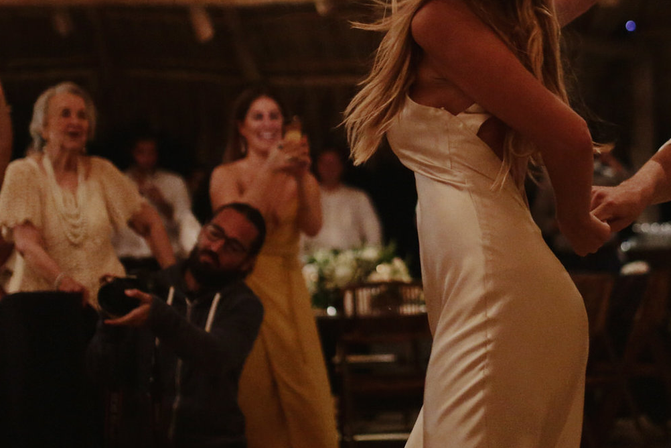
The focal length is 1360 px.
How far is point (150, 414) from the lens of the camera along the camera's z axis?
153 inches

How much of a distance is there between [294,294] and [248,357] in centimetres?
36

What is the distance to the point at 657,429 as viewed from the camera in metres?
7.32

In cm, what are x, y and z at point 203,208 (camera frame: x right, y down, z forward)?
(-78, -9, 816)

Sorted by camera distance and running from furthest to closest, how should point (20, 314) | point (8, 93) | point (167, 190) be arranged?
point (8, 93) → point (167, 190) → point (20, 314)

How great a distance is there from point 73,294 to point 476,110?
2183mm

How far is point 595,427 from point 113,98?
710cm

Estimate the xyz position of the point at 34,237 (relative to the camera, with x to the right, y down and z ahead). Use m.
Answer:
(-1.01, 0.04, 4.68)

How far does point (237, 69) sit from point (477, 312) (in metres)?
10.9

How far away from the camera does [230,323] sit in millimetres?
4029

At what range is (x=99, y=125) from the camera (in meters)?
12.2

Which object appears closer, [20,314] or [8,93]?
[20,314]

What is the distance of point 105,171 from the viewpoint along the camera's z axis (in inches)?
193

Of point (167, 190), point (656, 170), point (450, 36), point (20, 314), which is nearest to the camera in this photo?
point (450, 36)

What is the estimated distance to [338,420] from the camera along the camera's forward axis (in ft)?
25.0

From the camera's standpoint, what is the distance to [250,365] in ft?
14.8

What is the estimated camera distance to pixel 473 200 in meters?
2.05

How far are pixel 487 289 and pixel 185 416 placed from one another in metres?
1.97

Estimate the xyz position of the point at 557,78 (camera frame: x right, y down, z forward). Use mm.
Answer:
(356, -232, 2148)

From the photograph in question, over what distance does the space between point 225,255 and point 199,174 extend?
5.38m

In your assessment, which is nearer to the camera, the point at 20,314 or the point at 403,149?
the point at 403,149

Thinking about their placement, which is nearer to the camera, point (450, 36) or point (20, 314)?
point (450, 36)

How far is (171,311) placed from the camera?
376cm
